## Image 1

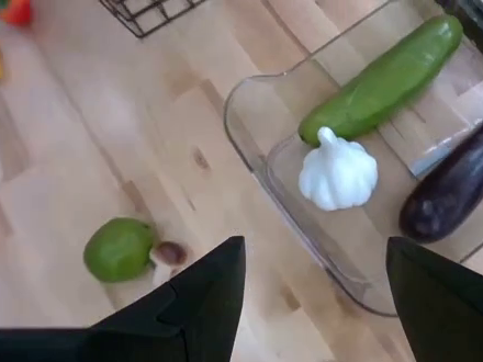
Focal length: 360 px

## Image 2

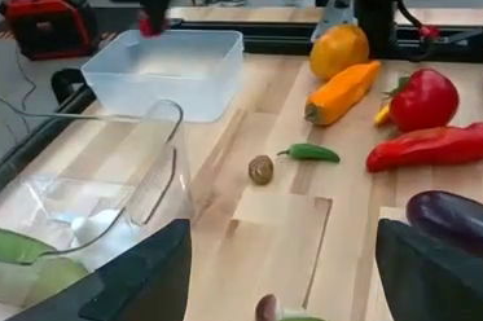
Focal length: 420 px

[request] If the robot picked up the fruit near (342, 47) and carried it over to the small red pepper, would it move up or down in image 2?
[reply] Down.
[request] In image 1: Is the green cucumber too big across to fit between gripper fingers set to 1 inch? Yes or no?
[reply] Yes.
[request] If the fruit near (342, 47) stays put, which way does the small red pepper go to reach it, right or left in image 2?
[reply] Left.
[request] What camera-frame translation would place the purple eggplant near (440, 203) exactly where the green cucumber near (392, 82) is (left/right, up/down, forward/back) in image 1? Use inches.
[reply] 1.2 inches left, 3.8 inches up, 0.7 inches forward.
